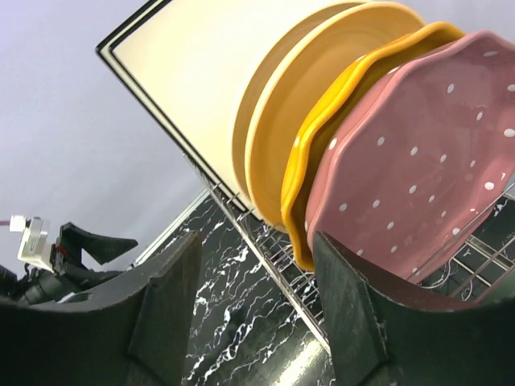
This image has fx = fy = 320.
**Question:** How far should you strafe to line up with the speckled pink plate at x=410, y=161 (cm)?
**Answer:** Just about 9.9 cm right.

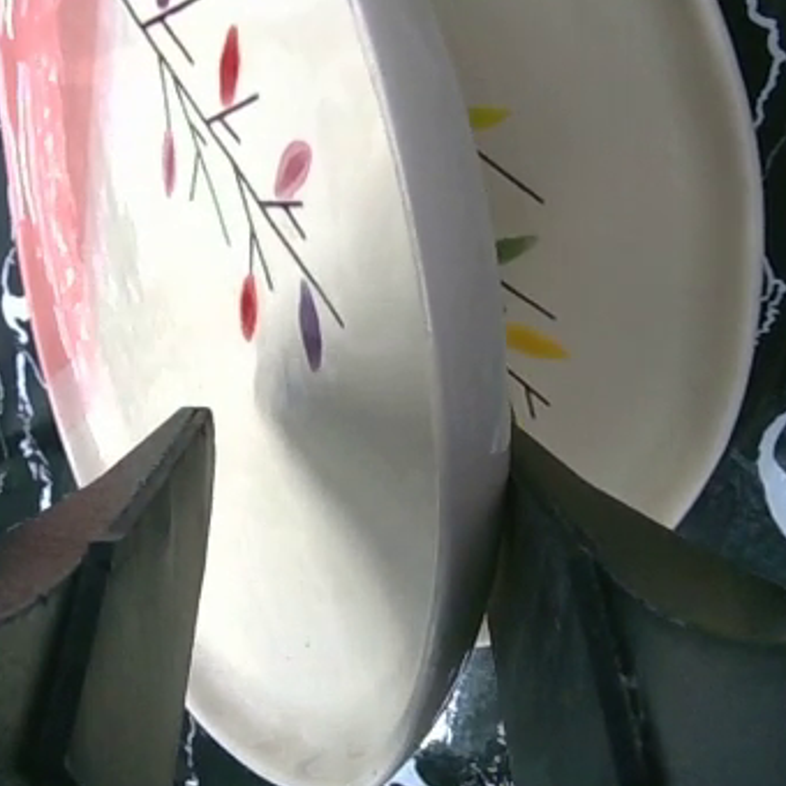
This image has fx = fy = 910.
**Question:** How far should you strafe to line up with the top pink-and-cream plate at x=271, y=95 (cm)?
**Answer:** Just about 1.0 cm left.

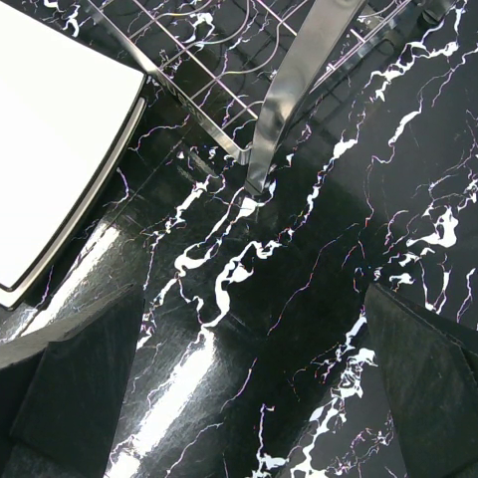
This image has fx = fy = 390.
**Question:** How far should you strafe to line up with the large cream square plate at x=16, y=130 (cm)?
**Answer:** Just about 20.3 cm left.

